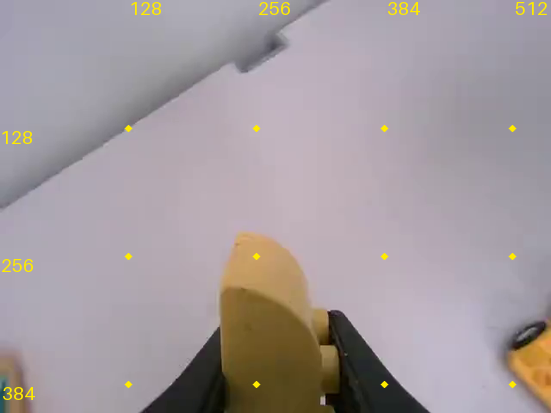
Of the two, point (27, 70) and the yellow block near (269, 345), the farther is point (27, 70).
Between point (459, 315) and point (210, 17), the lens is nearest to point (459, 315).
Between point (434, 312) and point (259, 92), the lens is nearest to point (434, 312).
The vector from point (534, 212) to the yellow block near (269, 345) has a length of 286 mm.
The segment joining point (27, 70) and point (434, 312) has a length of 421 mm.
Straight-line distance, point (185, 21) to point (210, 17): 30 mm.
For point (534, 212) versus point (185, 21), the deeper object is point (185, 21).
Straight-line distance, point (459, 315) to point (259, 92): 291 mm.
